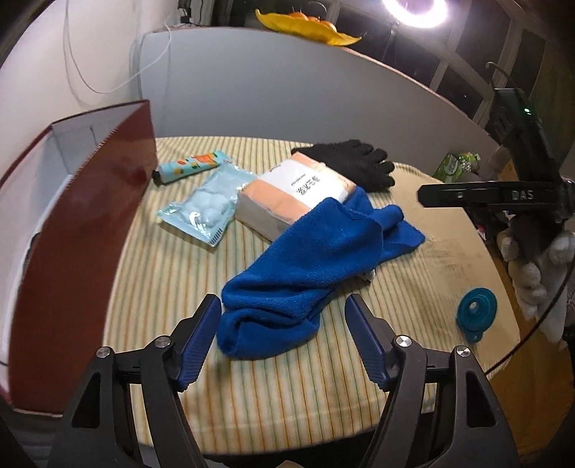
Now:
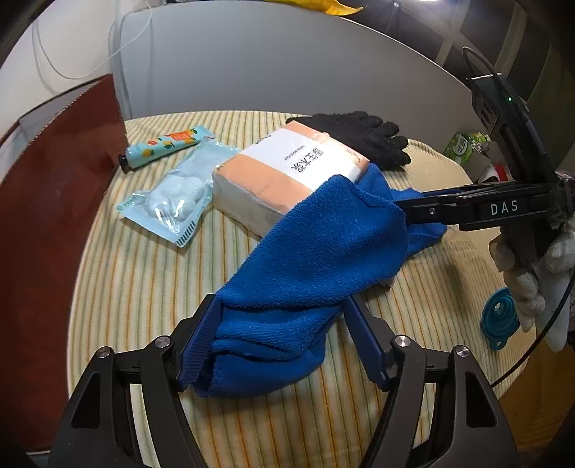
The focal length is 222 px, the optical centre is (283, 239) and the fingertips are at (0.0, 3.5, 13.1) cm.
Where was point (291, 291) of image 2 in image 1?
[296, 275]
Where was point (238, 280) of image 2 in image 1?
[258, 268]
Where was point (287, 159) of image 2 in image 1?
[293, 184]
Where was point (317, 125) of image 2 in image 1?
[316, 155]
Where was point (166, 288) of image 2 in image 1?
[199, 276]
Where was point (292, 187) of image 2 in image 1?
[297, 205]
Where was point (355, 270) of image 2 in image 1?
[341, 264]
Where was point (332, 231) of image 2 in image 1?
[324, 236]
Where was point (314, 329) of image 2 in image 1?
[311, 303]
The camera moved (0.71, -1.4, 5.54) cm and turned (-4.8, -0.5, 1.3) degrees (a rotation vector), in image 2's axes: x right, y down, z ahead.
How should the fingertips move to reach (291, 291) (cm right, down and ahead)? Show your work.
Match in image 1: (296, 275)
Lens distortion: small
Corrected for the turn = (296, 275) rotated by (4.8, 0.5, -1.3) degrees = (298, 256)
Disparity in y = 256 − 291 = -35 px
Pixels from centre = 256 − 239 = 17 px
Depth = (focal length × move down − pixels from centre × move ahead) / disparity = (222 × (-1.4) − 17 × 5.54) / (-35) = (-310.8 − 94.18) / (-35) = -404.98 / (-35) = 11.6 cm
Right of the camera = (x − centre x) × depth / focal length = (291 − 283) × 11.6 / 222 = 0.4 cm
Down from the camera = (y − centre y) × depth / focal length = (291 − 239) × 11.6 / 222 = 2.7 cm
Offset = (right, down, depth) − fingertips = (0.4, 2.7, 11.6) − (0.0, 3.5, 13.1) = (0.4, -0.8, -1.5) cm
Between the fingers? maybe
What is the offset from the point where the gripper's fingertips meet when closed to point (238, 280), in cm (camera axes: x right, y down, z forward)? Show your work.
Match in image 1: (258, 268)
Lens distortion: small
Corrected for the turn = (258, 268) rotated by (4.8, 0.5, -1.3) degrees = (261, 250)
Disparity in y = 250 − 280 = -30 px
Pixels from centre = 250 − 239 = 11 px
Depth = (focal length × move down − pixels from centre × move ahead) / disparity = (222 × (-1.4) − 11 × 5.54) / (-30) = (-310.8 − 60.94) / (-30) = -371.74 / (-30) = 12.4 cm
Right of the camera = (x − centre x) × depth / focal length = (238 − 283) × 12.4 / 222 = -2.5 cm
Down from the camera = (y − centre y) × depth / focal length = (280 − 239) × 12.4 / 222 = 2.3 cm
Offset = (right, down, depth) − fingertips = (-2.5, 2.3, 12.4) − (0.0, 3.5, 13.1) = (-2.5, -1.2, -0.7) cm
Between the fingers? maybe
